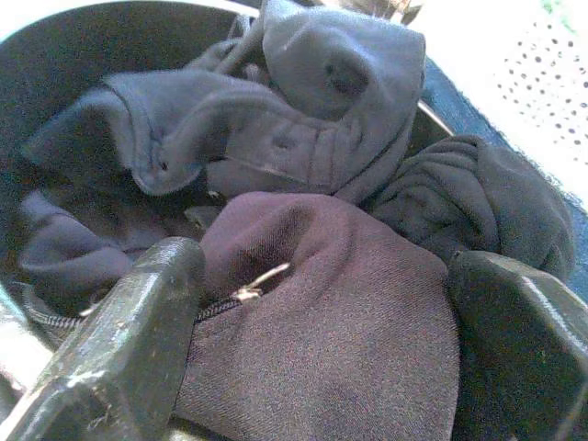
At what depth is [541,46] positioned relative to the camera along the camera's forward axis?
0.825ft

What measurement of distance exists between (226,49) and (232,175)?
0.258ft

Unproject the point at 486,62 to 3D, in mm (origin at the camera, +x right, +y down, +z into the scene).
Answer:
(143, -119, 280)

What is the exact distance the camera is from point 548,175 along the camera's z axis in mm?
242

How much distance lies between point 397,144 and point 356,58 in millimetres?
51

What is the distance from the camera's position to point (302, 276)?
0.098 metres

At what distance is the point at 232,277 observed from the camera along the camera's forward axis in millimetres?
110

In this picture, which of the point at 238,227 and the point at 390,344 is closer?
the point at 390,344

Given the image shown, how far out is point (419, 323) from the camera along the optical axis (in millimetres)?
89

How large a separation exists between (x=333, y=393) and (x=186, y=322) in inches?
1.35

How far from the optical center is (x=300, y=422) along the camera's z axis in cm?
7.6

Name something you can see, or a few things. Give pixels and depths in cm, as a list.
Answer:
- maroon zippered garment [341, 312]: 8.9 cm

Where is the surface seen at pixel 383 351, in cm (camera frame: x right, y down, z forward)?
(1.9, 2.9, 8.3)

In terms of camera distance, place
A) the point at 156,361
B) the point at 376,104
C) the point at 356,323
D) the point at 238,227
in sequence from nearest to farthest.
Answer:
the point at 156,361 → the point at 356,323 → the point at 238,227 → the point at 376,104

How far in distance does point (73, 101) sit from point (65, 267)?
0.330ft

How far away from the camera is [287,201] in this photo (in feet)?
0.376

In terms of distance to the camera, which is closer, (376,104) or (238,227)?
(238,227)

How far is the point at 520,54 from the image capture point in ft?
0.863
